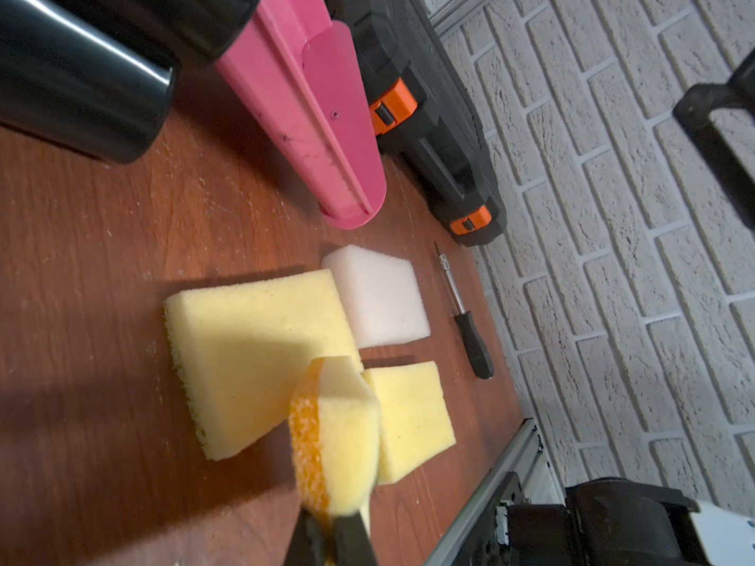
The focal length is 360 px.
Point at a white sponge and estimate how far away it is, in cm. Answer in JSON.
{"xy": [376, 280], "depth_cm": 27.8}
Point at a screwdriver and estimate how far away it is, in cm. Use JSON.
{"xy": [474, 347], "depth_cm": 46.1}
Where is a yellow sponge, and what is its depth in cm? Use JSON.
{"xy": [334, 404], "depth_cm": 8.5}
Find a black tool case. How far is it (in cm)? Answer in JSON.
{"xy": [440, 141], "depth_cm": 45.4}
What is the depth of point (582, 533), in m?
0.301
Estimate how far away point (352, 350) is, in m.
0.230
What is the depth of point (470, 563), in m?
0.296
